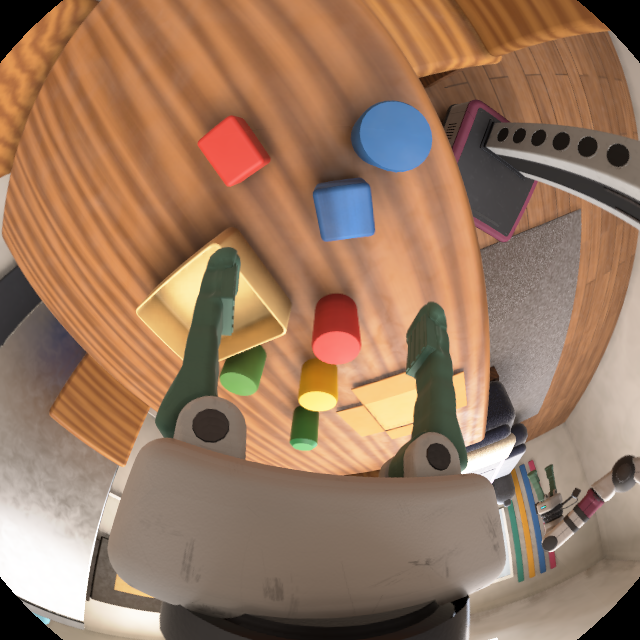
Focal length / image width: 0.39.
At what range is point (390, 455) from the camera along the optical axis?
657 millimetres

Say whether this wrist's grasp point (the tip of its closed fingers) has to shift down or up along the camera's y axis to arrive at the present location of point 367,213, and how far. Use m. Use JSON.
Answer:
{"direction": "up", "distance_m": 0.077}

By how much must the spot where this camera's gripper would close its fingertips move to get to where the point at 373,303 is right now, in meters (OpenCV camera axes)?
(0.063, -0.007, 0.180)

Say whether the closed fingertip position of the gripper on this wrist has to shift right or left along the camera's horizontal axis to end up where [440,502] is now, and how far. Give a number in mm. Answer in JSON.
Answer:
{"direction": "right", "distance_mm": 20}

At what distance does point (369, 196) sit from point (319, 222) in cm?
4.9

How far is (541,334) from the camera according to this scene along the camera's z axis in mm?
1291

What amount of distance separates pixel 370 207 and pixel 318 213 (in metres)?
0.04

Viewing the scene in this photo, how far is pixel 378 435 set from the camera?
1.838ft

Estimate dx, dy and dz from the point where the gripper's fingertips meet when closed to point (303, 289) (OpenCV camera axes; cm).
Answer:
(-2.7, -2.4, 17.2)

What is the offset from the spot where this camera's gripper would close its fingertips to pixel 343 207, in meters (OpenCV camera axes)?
(0.014, -0.081, 0.059)

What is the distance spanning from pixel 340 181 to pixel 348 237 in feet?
0.19

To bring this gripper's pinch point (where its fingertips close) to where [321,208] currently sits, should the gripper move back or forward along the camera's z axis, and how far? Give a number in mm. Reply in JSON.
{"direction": "forward", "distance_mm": 61}

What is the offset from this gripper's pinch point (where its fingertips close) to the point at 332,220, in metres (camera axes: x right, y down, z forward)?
(0.005, -0.072, 0.067)

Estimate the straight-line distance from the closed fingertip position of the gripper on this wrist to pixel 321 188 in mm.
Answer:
111

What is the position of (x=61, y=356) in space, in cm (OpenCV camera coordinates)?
(-134.6, 19.0, 77.0)

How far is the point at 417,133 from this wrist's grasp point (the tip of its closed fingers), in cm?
14.0

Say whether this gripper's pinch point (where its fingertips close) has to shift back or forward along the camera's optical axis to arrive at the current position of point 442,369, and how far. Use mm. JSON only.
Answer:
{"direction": "back", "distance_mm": 39}

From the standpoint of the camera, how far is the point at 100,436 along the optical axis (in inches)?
26.29

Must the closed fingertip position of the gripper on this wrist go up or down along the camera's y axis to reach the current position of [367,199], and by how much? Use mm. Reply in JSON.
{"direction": "up", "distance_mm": 87}

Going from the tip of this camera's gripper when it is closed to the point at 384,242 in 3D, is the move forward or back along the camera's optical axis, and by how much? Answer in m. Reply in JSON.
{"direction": "forward", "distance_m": 0.127}
